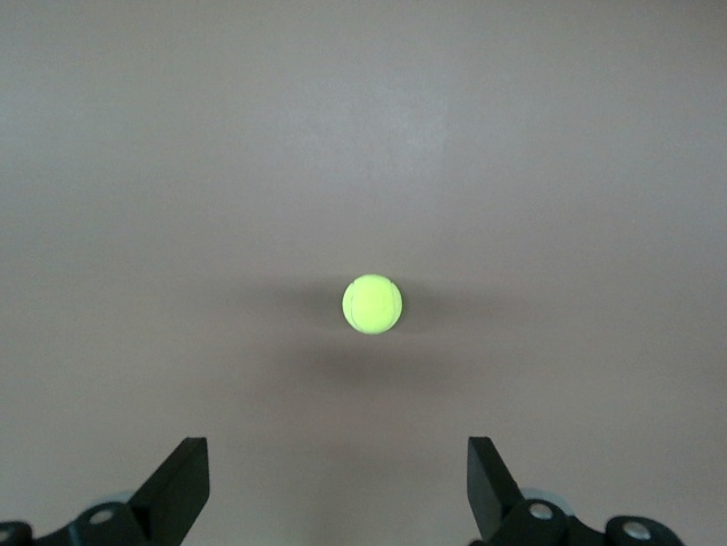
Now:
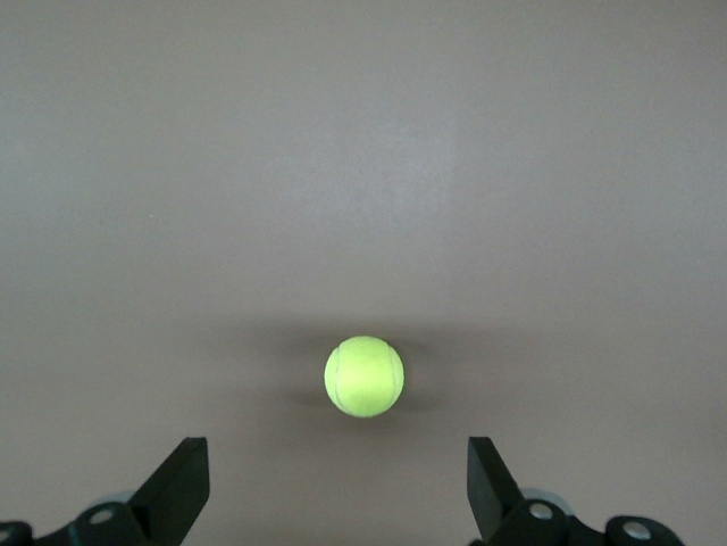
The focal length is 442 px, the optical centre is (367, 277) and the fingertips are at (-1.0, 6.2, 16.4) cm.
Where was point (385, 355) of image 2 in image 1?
[388, 288]
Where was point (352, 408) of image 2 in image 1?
[363, 326]
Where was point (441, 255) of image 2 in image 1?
[433, 214]
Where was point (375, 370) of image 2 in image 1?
[381, 298]
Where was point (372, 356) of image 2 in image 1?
[378, 288]
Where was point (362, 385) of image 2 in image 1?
[371, 308]
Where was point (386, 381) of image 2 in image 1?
[389, 306]
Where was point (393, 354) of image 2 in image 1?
[394, 287]
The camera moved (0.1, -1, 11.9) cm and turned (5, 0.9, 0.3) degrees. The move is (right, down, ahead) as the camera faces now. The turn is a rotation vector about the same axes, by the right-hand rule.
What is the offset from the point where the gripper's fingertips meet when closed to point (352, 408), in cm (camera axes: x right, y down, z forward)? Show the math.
Match in image 1: (363, 326)
Lens distortion: small
Corrected for the turn = (363, 326) rotated by (-5, -0.9, -0.3) degrees = (356, 366)
Shift in y = 366 - 408 = -42 px
Pixels from centre = 366 - 277 = 89 px
Depth = (focal length * move down - pixels from centre * move ahead) / shift = (442 * (-1) - 89 * 11.9) / (-42) = (-442 - 1059.1) / (-42) = -1501.1 / (-42) = 35.7 cm
Right of the camera = (x - centre x) * depth / focal length = (352 - 367) * 35.7 / 442 = -1.2 cm
Down from the camera = (y - centre y) * depth / focal length = (408 - 277) * 35.7 / 442 = 10.6 cm
From the fingertips = (right, down, depth) - fingertips = (-1.2, 10.6, 35.7) - (-1.0, 6.2, 16.4) = (-0.2, 4.4, 19.3) cm
Would closing now pinch that exact spot? no
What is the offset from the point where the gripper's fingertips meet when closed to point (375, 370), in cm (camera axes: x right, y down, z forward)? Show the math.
Match in image 1: (381, 298)
Lens distortion: small
Corrected for the turn = (381, 298) rotated by (-5, -0.9, -0.3) degrees = (374, 337)
Shift in y = 337 - 370 = -33 px
Pixels from centre = 337 - 277 = 60 px
Depth = (focal length * move down - pixels from centre * move ahead) / shift = (442 * (-1) - 60 * 11.9) / (-33) = (-442 - 714) / (-33) = -1156 / (-33) = 35.0 cm
Right of the camera = (x - centre x) * depth / focal length = (375 - 367) * 35.0 / 442 = 0.6 cm
Down from the camera = (y - centre y) * depth / focal length = (370 - 277) * 35.0 / 442 = 7.4 cm
From the fingertips = (right, down, depth) - fingertips = (0.6, 7.4, 35.0) - (-1.0, 6.2, 16.4) = (1.6, 1.2, 18.6) cm
Would closing now pinch that exact spot? no
